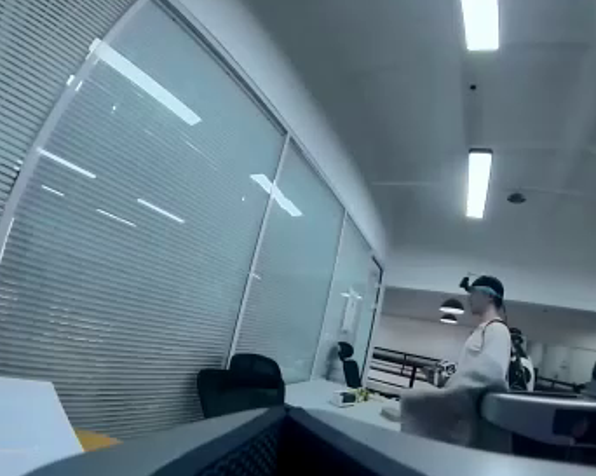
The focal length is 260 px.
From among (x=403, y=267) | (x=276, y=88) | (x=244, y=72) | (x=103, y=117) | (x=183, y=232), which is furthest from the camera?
(x=403, y=267)

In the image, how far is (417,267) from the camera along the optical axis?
386.2 centimetres

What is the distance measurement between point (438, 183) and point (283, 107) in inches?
98.04

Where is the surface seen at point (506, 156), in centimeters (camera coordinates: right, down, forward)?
(223.4, -95.2, 246.8)

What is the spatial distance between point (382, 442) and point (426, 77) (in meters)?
2.77

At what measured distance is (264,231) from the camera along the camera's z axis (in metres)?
1.50

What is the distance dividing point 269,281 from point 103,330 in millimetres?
950

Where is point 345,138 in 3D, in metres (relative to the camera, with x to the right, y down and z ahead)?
(0.454, -0.945, 2.468)

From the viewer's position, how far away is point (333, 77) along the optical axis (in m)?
2.39

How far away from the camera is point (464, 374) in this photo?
0.612ft

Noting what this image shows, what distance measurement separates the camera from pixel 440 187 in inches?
129.08

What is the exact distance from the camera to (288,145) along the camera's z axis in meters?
1.70

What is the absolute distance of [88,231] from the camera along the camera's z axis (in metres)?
0.72

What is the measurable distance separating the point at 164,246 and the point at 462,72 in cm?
260.7

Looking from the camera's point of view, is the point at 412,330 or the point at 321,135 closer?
the point at 321,135

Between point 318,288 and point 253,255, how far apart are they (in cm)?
83.4

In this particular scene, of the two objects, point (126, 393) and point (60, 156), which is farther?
point (126, 393)

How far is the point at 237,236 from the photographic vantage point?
52.05 inches

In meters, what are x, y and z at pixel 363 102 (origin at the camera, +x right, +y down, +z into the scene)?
(0.658, -1.376, 2.550)

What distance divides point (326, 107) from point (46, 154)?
6.565 feet

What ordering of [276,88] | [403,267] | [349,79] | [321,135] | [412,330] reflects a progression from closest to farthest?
[276,88] < [321,135] < [349,79] < [403,267] < [412,330]

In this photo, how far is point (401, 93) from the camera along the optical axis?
234.7 centimetres

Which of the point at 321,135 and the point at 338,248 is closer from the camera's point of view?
the point at 321,135
